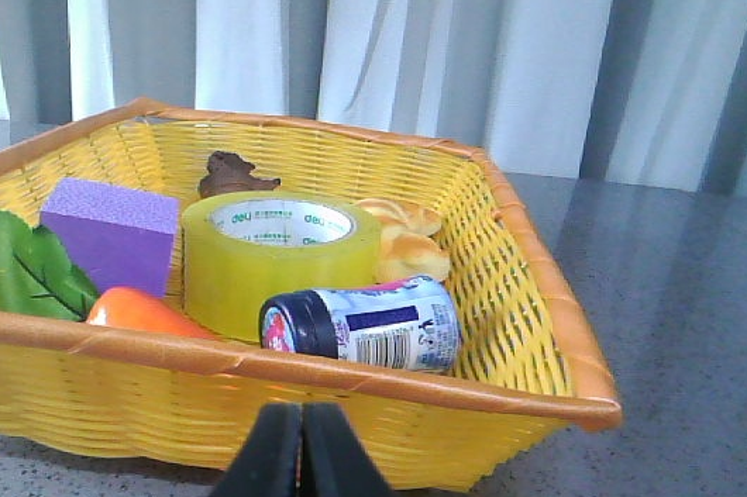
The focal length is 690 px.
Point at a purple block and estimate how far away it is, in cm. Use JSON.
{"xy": [116, 228], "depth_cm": 31.9}
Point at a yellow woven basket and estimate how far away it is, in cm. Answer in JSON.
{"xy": [517, 279], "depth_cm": 32.9}
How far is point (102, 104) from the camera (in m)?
0.759
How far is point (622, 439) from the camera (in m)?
0.325
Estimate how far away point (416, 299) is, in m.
0.309
